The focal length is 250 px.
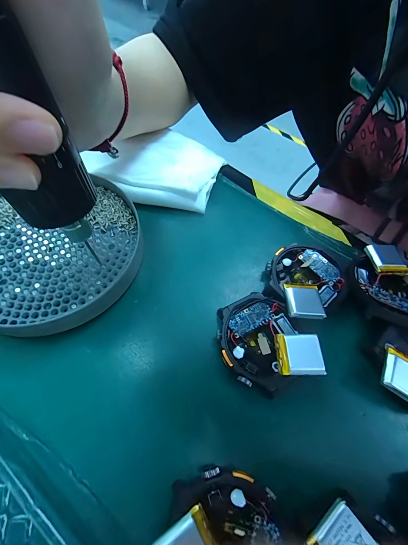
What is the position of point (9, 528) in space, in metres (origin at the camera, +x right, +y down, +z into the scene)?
(-0.078, 0.103, 0.102)

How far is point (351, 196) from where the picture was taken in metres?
0.328

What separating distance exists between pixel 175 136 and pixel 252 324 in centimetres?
18.8

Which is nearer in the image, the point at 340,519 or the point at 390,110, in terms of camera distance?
the point at 340,519

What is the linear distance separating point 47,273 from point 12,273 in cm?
2.0

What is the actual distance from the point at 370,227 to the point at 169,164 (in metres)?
0.257

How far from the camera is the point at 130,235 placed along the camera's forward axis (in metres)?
0.172

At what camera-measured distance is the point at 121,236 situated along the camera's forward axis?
171 mm

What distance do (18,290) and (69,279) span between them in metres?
0.028

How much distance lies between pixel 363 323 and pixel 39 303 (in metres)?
0.189

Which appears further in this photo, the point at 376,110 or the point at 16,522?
the point at 376,110

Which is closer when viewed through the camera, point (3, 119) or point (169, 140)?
point (3, 119)

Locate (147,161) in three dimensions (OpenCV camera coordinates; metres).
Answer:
(-0.046, -0.091, 0.206)

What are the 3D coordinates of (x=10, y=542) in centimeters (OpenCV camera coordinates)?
(-7.7, 10.7, 10.0)

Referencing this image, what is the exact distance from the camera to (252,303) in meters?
0.152

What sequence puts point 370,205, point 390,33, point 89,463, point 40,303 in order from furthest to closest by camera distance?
point 370,205
point 390,33
point 40,303
point 89,463

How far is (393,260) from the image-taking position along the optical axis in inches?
6.49

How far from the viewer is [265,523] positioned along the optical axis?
0.344ft

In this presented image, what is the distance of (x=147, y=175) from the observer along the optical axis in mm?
194

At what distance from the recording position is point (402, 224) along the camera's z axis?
29.1cm

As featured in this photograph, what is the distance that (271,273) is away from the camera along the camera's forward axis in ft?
0.540

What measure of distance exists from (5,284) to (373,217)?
1.212 ft

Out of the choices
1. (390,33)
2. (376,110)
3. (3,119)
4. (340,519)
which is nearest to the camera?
(3,119)
